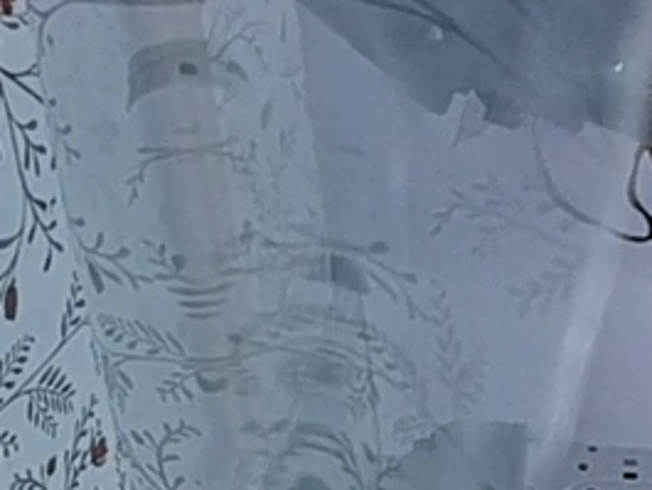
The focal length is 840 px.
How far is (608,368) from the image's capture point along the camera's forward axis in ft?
2.278

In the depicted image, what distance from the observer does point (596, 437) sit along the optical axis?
0.735m

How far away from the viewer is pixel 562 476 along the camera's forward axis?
47.5cm

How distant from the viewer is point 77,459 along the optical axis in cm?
27.9

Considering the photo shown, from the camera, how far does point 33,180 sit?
9.91 inches

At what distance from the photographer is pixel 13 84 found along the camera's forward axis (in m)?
0.239

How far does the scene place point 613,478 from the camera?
0.465m
